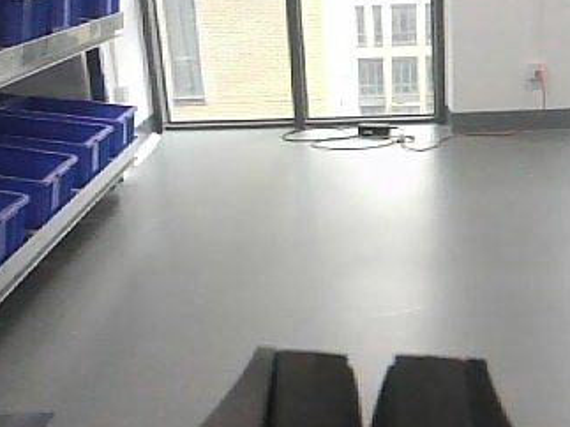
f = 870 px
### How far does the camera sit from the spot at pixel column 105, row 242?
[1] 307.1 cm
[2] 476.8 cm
[1]

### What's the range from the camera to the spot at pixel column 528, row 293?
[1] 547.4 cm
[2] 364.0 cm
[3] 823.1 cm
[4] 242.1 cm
[4]

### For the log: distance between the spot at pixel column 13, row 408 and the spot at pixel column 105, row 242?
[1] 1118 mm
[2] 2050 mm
[1]

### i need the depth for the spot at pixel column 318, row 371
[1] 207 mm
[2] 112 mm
[2]

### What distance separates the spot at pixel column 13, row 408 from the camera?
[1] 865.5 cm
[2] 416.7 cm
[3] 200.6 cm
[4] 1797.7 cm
[3]

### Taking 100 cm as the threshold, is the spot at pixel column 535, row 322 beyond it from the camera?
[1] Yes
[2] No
[1]

